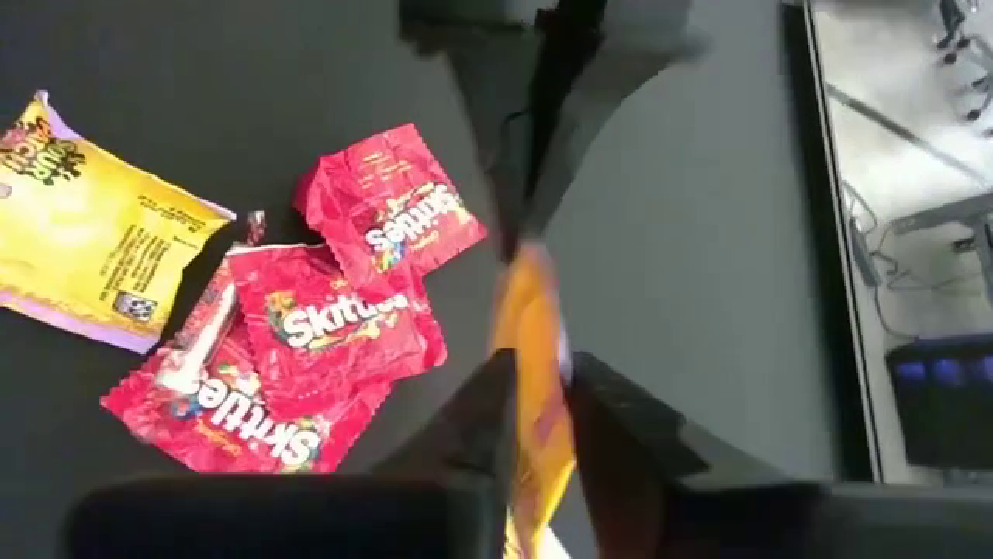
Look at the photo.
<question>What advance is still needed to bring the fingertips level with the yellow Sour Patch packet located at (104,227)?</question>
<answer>about 78 mm</answer>
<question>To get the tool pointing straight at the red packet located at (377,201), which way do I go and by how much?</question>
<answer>70 mm to the left; 7 mm up</answer>
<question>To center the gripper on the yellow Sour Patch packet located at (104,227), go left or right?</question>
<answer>left</answer>
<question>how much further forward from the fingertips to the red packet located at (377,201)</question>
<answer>about 141 mm</answer>
